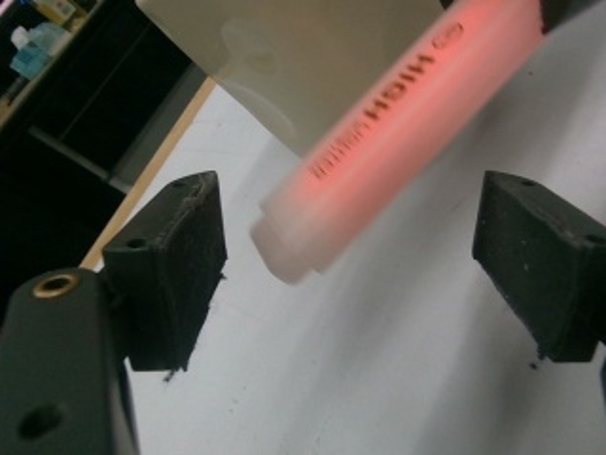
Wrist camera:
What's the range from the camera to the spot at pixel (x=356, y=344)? 0.148 metres
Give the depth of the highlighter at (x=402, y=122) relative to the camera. 0.088 metres
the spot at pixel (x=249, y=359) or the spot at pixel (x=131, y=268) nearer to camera the spot at pixel (x=131, y=268)
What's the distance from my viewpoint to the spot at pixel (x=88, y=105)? 1.454 metres
